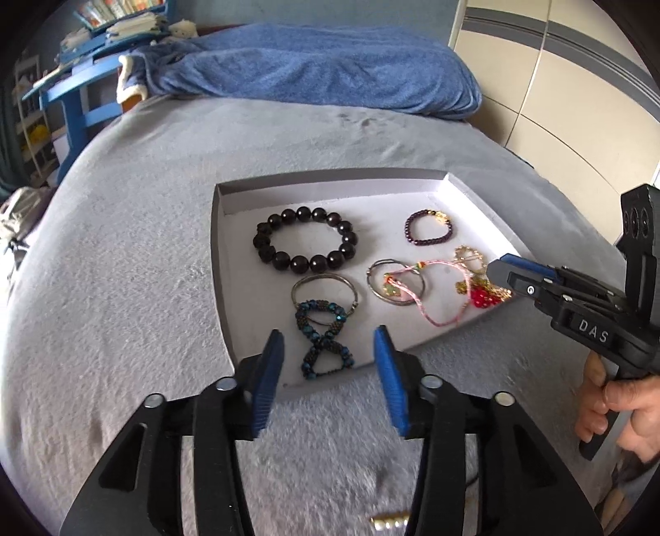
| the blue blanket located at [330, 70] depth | 65.9 centimeters. |
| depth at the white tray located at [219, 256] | 16.9 centimeters. |
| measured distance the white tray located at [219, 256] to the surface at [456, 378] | 19.1 centimeters. |
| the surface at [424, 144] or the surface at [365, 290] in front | The surface at [365, 290]. |
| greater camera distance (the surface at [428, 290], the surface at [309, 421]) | The surface at [428, 290]. |
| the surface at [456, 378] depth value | 15.5 centimeters. |
